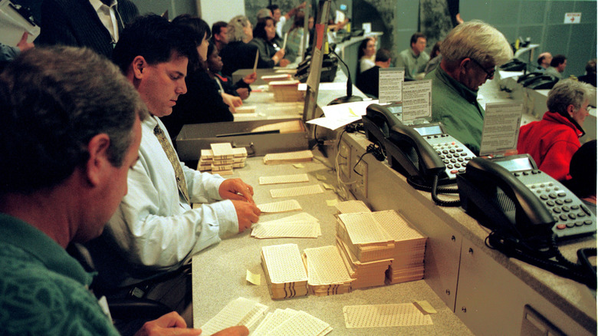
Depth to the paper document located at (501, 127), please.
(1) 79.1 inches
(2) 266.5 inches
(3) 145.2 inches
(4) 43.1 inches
(4) 43.1 inches
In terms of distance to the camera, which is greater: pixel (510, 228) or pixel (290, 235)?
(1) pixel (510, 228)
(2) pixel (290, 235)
(2) pixel (290, 235)
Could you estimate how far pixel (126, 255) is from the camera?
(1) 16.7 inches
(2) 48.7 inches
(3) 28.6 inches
(2) 48.7 inches
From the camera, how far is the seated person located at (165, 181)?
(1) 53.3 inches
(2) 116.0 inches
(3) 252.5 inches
(1) 53.3 inches
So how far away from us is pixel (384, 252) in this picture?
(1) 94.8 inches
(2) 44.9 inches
(2) 44.9 inches
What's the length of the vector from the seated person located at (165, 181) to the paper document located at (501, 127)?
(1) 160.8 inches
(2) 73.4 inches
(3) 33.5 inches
(3) 33.5 inches
